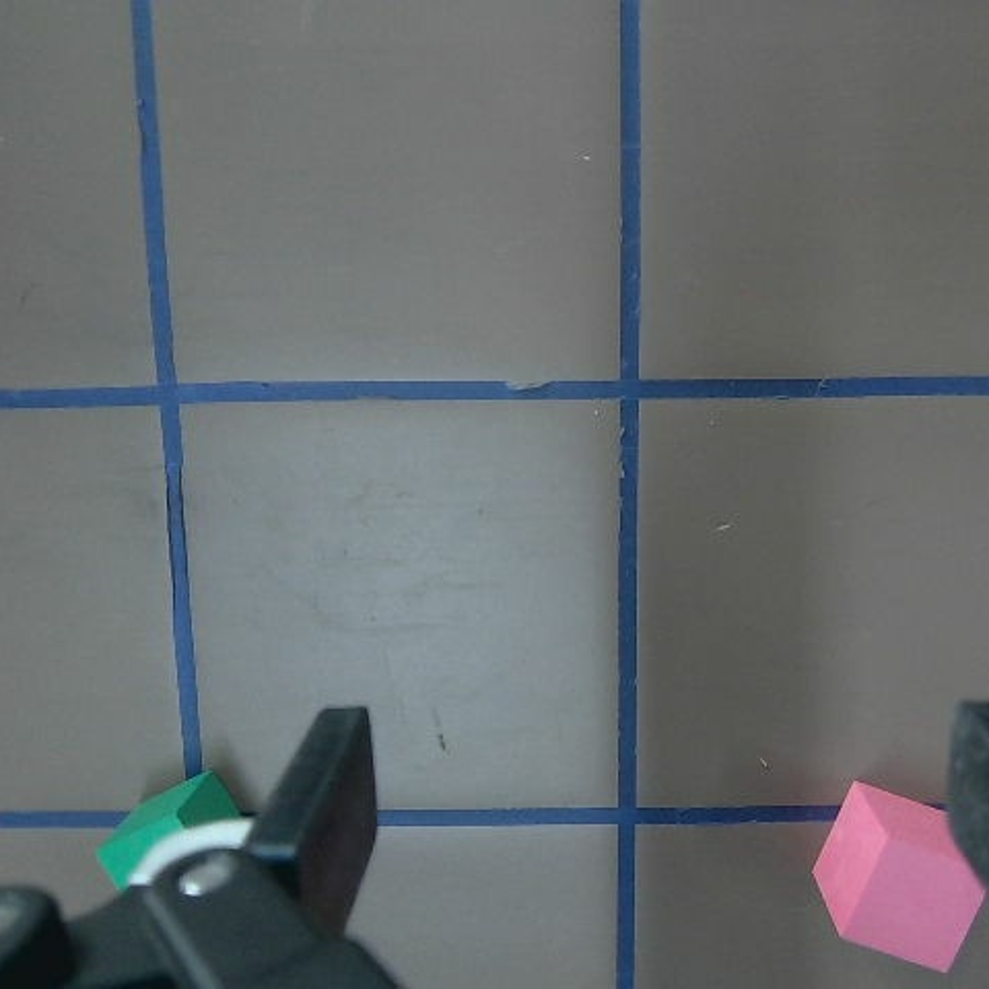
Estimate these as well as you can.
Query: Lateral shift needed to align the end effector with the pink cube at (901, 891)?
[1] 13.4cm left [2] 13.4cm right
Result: 2
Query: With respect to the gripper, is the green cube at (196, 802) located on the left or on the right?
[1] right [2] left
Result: 2
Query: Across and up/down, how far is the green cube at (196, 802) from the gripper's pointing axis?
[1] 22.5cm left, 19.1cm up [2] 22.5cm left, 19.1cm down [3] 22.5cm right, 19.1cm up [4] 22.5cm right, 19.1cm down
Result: 2
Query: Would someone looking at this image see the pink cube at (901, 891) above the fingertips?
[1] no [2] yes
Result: 1
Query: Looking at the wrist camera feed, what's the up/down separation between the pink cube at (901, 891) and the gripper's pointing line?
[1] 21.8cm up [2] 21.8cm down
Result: 2
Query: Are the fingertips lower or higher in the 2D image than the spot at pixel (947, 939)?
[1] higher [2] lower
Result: 1
